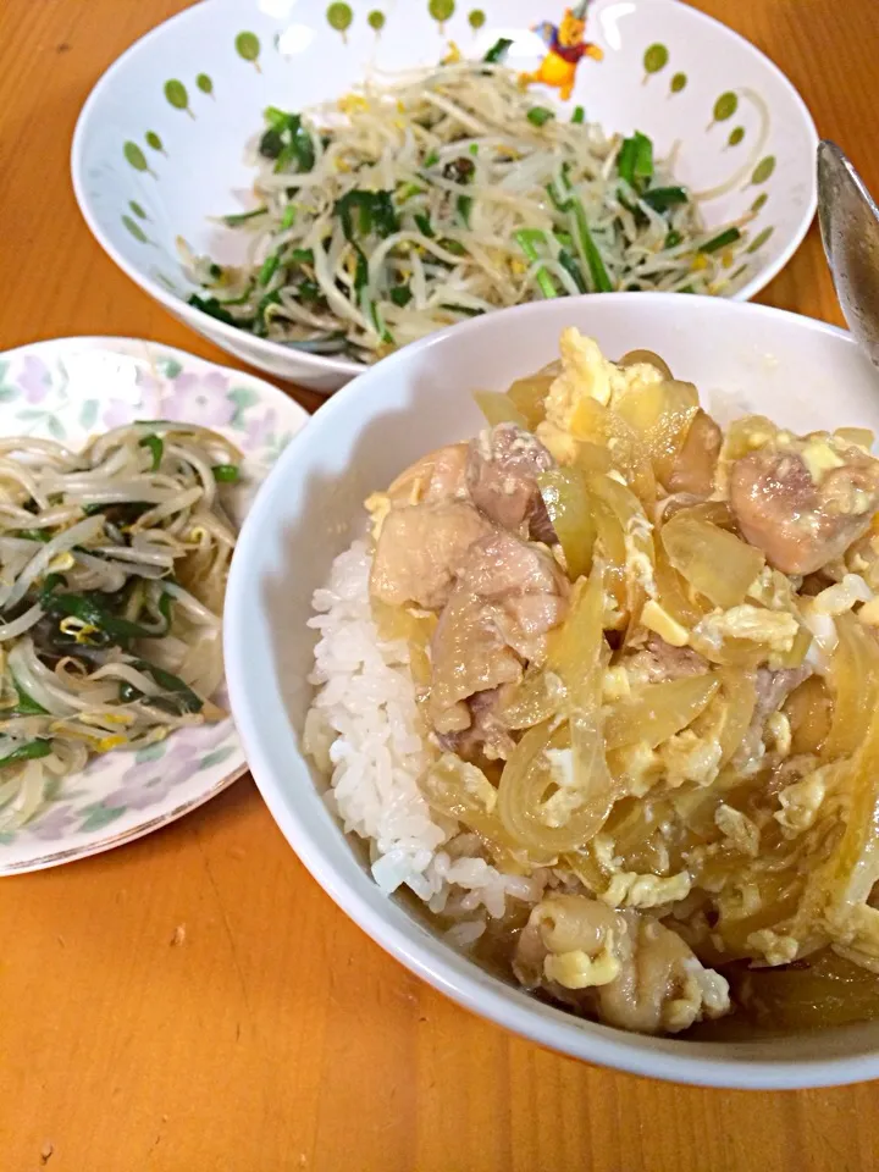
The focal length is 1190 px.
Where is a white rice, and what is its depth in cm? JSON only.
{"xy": [390, 761], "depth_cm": 23.0}
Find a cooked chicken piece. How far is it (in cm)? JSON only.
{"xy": [615, 966], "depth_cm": 19.9}
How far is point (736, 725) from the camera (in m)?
0.206
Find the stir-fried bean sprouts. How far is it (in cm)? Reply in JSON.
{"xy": [449, 216], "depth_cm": 37.0}
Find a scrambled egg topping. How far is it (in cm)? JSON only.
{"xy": [585, 386], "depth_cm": 23.2}
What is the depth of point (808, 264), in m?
0.359
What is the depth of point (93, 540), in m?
0.307
